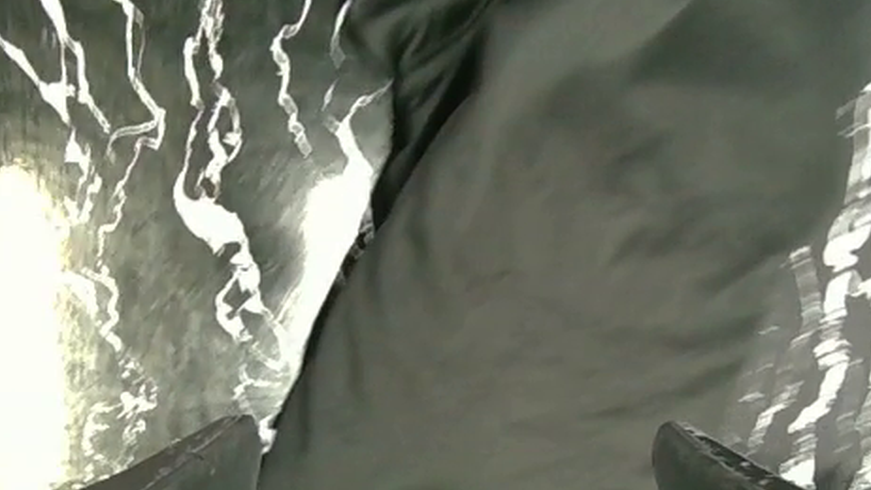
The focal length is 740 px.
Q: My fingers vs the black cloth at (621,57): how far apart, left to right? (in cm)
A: 7.3 cm to the right
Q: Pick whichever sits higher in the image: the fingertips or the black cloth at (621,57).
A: the black cloth at (621,57)
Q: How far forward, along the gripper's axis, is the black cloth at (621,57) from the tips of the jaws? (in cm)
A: 24.3 cm
